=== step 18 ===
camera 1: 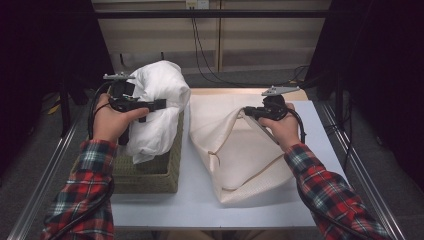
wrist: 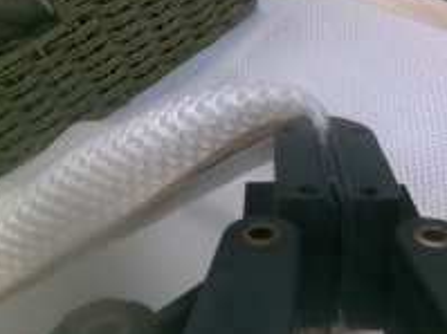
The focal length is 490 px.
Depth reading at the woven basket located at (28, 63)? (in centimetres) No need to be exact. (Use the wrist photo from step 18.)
29 centimetres

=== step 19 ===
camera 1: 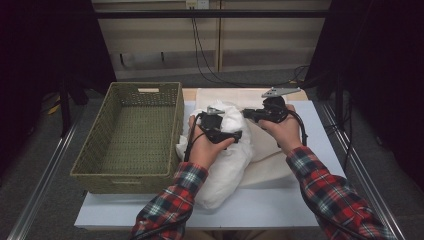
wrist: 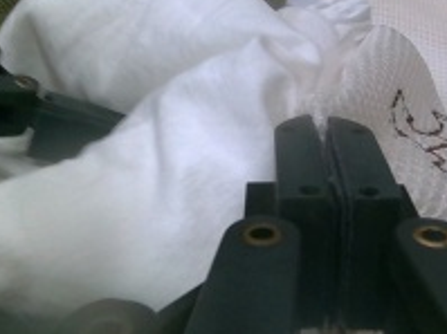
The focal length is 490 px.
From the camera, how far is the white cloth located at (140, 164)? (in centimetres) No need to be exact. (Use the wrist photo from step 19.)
13 centimetres

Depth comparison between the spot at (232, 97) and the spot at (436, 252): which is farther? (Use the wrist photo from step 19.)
The spot at (232, 97)

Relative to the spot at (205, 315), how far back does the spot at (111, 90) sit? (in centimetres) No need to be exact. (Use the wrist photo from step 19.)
11 centimetres

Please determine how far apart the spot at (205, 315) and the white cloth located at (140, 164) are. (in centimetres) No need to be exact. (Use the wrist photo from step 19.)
7 centimetres

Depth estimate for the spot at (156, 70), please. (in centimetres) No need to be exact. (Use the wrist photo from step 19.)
17 centimetres

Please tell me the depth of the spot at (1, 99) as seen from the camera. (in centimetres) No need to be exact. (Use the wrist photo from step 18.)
29 centimetres

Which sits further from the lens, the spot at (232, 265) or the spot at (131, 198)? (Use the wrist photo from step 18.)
The spot at (131, 198)

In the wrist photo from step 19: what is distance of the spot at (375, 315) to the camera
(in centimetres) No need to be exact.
8 centimetres

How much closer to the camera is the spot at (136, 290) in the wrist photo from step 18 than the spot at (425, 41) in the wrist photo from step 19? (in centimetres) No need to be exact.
7 centimetres

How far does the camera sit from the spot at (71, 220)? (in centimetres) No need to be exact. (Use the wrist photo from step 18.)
13 centimetres

